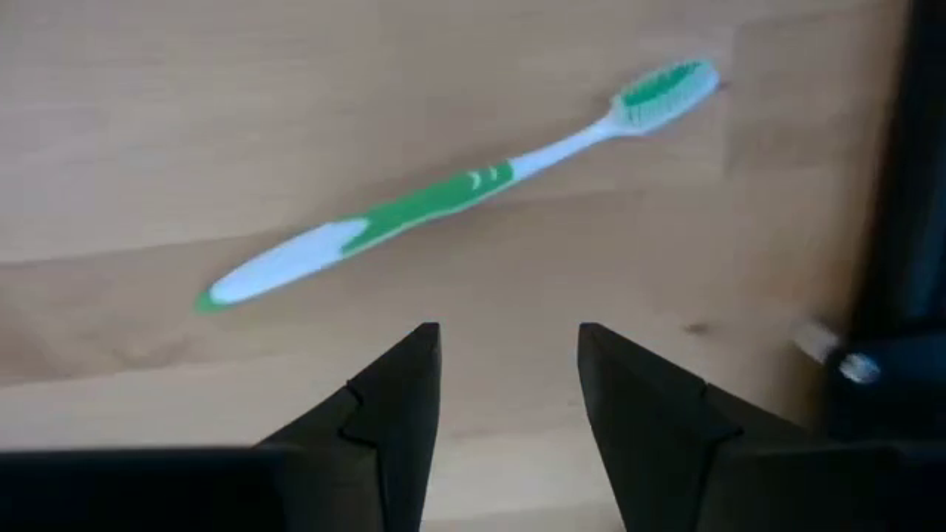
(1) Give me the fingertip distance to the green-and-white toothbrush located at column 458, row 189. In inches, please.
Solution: 2.6 in
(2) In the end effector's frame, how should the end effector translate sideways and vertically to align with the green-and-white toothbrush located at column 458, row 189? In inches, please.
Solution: left by 0.6 in / up by 0.9 in
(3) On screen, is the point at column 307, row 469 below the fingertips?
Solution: yes
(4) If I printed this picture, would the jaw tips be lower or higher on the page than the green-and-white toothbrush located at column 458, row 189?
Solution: lower
